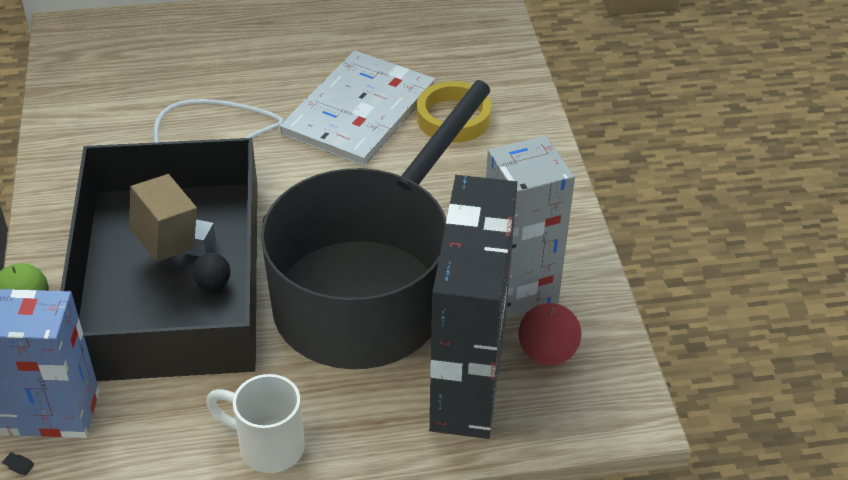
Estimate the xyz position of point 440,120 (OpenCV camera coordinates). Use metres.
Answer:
(0.021, -0.154, 1.594)

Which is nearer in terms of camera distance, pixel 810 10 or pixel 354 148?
pixel 354 148

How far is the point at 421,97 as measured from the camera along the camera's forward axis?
1.627 meters

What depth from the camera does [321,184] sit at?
1392 mm

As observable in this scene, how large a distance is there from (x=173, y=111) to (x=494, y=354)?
2.208 feet

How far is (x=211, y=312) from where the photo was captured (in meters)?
1.385

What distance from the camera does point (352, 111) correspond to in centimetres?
162.0

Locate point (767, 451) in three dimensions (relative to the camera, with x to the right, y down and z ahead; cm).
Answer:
(60.5, 37.2, 217.7)

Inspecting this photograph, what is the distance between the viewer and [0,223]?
2052 mm

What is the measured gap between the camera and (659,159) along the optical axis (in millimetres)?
2723

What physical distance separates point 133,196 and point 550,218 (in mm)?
466

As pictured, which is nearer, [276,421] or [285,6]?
[276,421]

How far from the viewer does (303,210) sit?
1400 millimetres

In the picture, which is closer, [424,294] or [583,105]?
[424,294]

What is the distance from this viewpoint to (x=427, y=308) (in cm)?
132.0

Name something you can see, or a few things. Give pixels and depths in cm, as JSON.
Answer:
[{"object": "box", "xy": [162, 217], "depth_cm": 135.2}, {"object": "ball", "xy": [211, 271], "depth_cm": 137.9}]

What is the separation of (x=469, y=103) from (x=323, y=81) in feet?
0.983

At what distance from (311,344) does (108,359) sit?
0.212 metres
